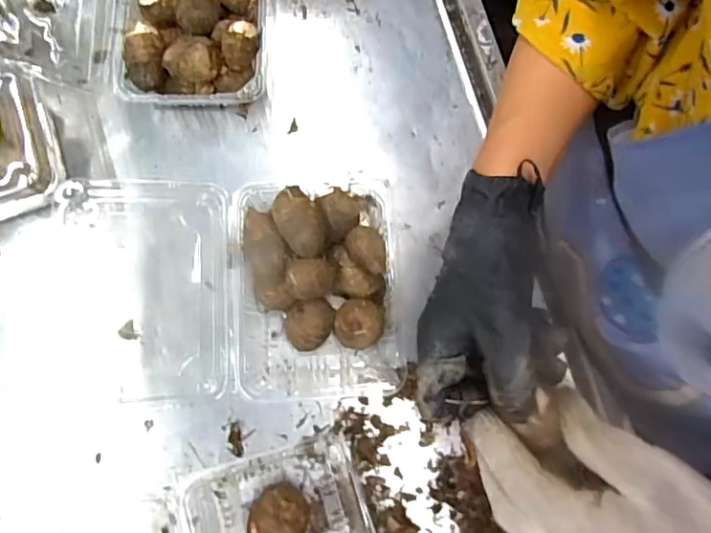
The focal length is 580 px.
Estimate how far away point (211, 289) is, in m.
0.441
